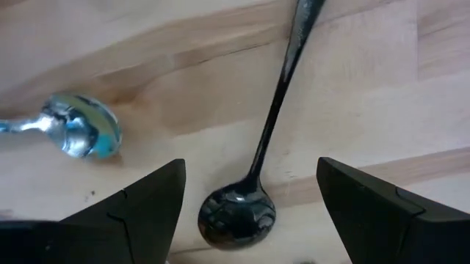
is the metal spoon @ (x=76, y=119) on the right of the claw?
No
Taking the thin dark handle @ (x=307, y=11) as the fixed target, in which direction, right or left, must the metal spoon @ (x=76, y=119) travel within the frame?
Right
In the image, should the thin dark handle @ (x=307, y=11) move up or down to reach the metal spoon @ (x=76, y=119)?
Down
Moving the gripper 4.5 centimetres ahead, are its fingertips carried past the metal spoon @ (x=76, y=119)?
Yes
